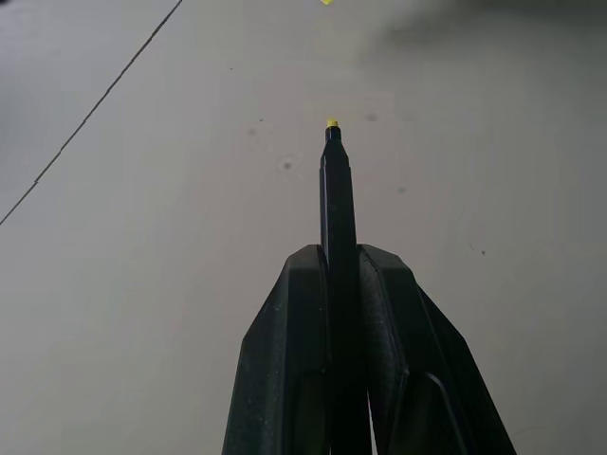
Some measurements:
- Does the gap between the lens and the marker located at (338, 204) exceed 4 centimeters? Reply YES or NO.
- YES
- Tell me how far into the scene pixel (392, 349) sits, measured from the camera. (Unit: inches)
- approx. 2.4 inches
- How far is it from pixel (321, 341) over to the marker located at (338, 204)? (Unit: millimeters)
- approx. 42 millimeters
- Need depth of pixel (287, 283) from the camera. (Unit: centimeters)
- approx. 7.2 centimeters
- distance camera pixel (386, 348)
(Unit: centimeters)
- approx. 6.5 centimeters
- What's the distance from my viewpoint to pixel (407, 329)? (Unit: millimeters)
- approx. 63 millimeters
